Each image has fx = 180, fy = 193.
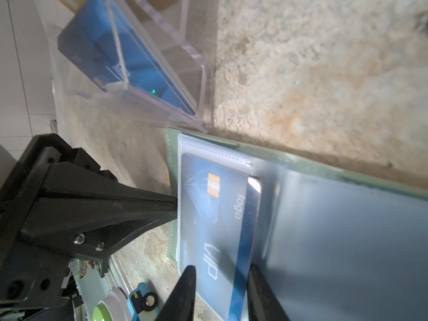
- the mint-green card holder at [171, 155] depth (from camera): 13.7 cm
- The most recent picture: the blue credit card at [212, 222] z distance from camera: 9.6 cm
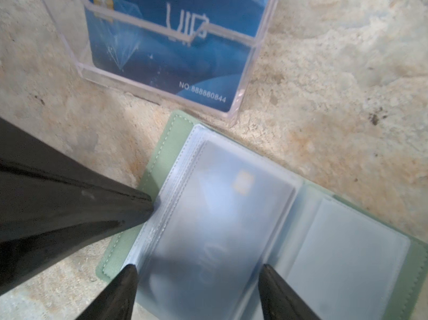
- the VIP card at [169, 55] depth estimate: 9.2 cm
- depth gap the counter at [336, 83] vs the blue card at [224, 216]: 2.4 cm
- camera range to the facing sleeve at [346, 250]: 10.2 cm
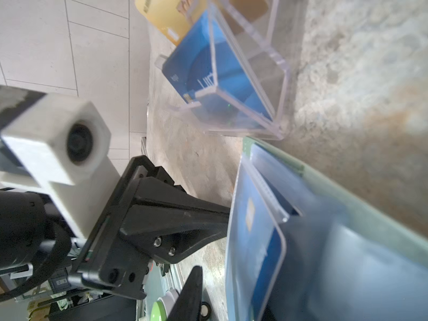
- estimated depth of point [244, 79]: 8.4 cm
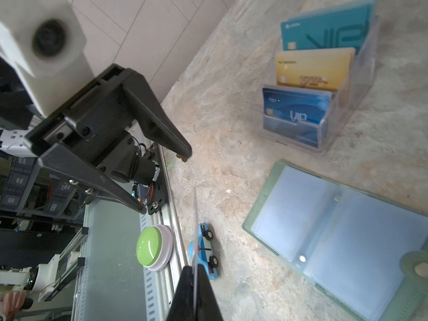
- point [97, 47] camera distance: 50.0 cm
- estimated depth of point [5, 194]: 182.5 cm
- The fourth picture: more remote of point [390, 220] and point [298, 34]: Point [298, 34]
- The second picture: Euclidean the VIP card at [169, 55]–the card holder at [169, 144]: 4.2 cm
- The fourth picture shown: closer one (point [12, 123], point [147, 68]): Point [12, 123]
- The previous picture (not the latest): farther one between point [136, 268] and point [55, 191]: Point [136, 268]
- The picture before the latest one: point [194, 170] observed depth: 22.0 cm
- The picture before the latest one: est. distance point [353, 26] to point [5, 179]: 16.4 cm
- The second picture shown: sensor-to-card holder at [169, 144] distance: 10.3 cm
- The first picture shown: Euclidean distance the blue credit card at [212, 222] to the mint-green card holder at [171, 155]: 6.1 cm
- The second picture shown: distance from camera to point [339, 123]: 11.9 cm
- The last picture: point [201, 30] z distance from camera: 57.4 cm
